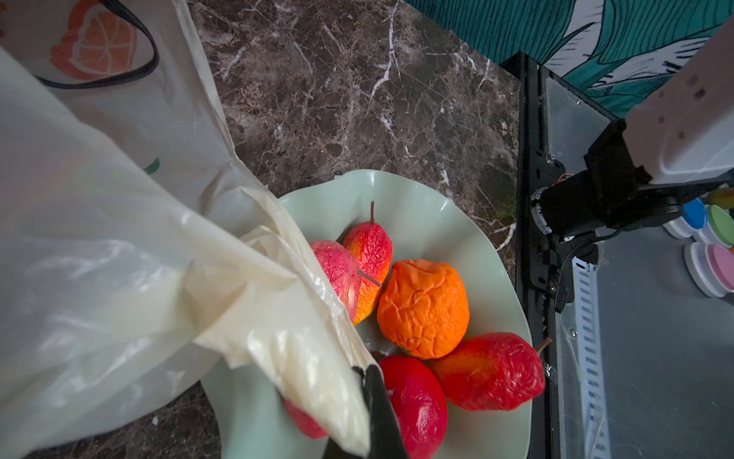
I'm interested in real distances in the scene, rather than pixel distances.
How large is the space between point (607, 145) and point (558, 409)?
0.817ft

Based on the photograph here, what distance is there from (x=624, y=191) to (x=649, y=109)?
2.71 inches

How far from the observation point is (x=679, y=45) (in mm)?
429

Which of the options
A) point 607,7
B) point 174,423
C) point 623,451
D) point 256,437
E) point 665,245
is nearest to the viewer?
point 256,437

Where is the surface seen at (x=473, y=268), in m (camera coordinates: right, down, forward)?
(0.088, 0.030, 0.229)

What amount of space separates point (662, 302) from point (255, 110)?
596 millimetres

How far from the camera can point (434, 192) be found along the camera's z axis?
0.225 metres

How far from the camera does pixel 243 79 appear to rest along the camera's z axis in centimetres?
26.2

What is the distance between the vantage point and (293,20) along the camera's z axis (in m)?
0.310

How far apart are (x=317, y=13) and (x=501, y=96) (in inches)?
11.30

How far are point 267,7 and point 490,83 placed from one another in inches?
12.84

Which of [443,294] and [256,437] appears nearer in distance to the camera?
[256,437]

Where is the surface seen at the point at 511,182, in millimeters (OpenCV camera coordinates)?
(192, -59, 366)

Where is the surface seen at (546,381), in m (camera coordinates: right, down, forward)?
(0.186, 0.148, 0.288)

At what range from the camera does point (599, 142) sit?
0.270m

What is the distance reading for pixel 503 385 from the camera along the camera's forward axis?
0.175 m

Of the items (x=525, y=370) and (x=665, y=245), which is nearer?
(x=525, y=370)

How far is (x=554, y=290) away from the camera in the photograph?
0.316 meters

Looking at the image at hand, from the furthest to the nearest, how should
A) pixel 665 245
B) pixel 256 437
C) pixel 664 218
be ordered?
1. pixel 665 245
2. pixel 664 218
3. pixel 256 437

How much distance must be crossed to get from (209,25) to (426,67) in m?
0.262

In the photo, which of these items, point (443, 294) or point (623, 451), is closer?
point (443, 294)

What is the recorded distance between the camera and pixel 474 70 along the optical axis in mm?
417

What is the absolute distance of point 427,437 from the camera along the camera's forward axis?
170 mm
